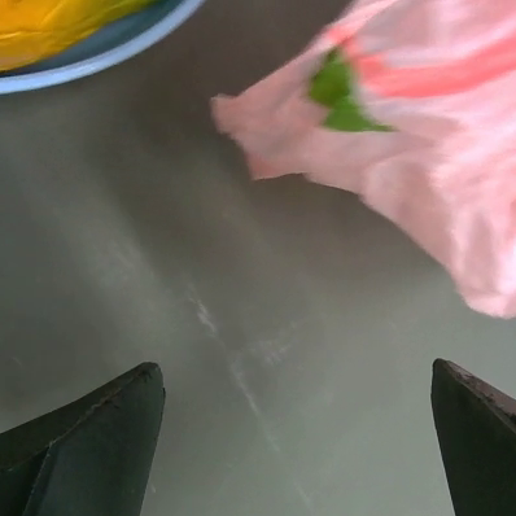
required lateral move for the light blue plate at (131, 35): left
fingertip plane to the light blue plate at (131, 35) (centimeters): 6
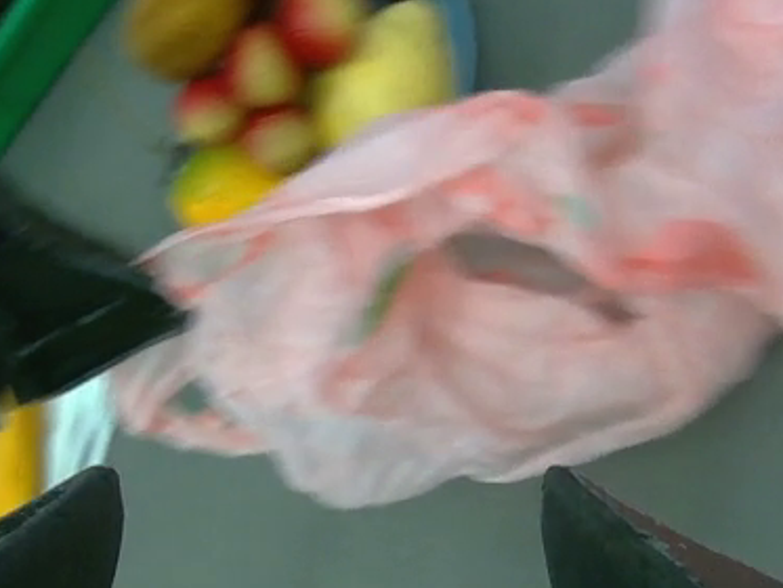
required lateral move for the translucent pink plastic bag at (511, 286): right
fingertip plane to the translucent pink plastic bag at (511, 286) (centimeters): 16
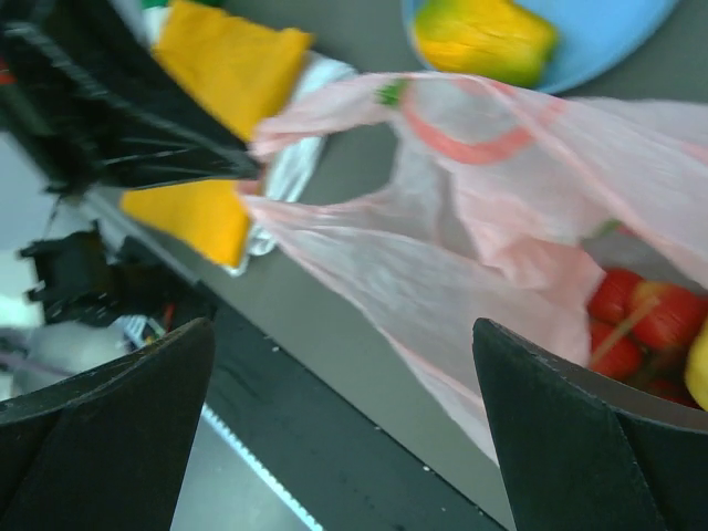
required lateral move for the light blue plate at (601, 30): right
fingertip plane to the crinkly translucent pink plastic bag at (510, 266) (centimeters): 7
